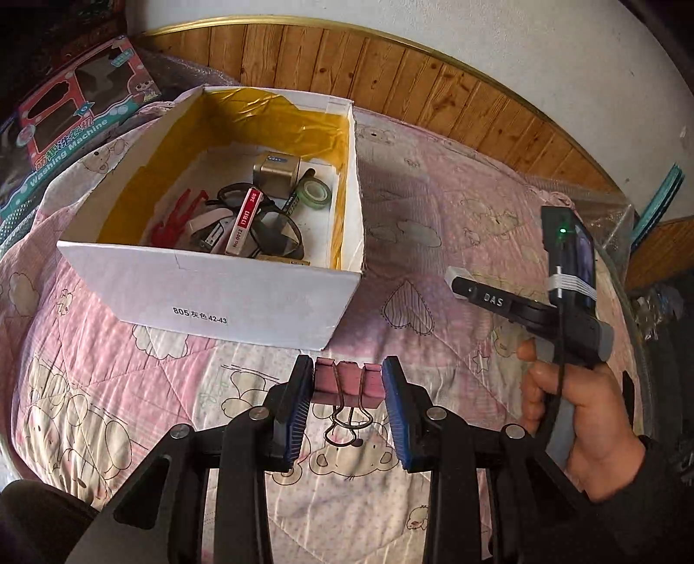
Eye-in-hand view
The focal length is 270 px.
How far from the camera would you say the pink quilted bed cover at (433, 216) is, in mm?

390 mm

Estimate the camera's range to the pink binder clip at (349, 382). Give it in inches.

4.6 in

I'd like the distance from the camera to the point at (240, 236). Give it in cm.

23.6 cm

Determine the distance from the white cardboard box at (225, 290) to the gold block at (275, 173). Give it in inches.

8.0 in

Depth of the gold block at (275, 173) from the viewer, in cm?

29.5 cm

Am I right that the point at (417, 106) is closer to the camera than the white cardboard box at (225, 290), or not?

No

